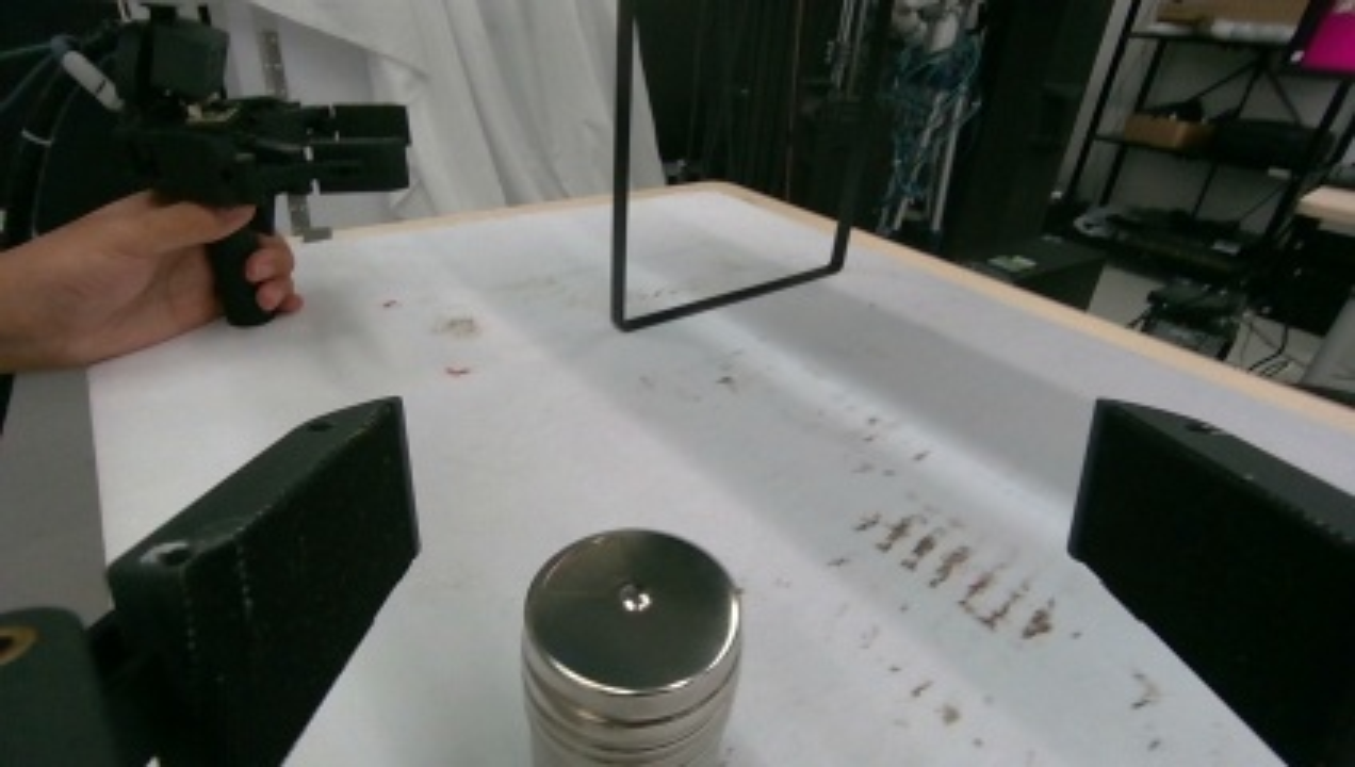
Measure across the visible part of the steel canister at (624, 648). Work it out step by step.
True size: about 3.8 cm
Endpoints: (522, 648), (739, 648)
Size in pixels = 739 - 522 = 217 px
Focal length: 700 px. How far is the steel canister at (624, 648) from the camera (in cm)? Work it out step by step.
Depth = focal length * true size / size in pixels = 700 * 3.8 / 217 = 12.3 cm
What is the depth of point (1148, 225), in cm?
271.6
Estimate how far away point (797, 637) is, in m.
0.22
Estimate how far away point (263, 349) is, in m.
0.36
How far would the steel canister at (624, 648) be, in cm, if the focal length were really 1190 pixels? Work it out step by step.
Depth = focal length * true size / size in pixels = 1190 * 3.8 / 217 = 20.8 cm
